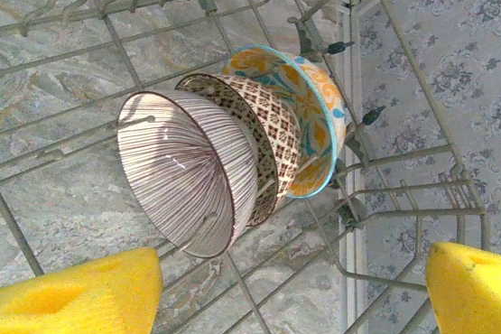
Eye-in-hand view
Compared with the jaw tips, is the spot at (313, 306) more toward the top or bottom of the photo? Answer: bottom
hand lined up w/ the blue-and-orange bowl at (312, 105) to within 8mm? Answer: no
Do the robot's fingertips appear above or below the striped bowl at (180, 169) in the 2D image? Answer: below
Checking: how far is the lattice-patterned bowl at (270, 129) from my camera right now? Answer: 204mm
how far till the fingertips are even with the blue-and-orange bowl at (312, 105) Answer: 146mm
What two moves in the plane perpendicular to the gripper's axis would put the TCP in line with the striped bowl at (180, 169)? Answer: left by 77mm, then down by 60mm
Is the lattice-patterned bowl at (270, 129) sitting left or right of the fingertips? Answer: left
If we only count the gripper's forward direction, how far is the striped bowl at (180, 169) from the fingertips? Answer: 143mm
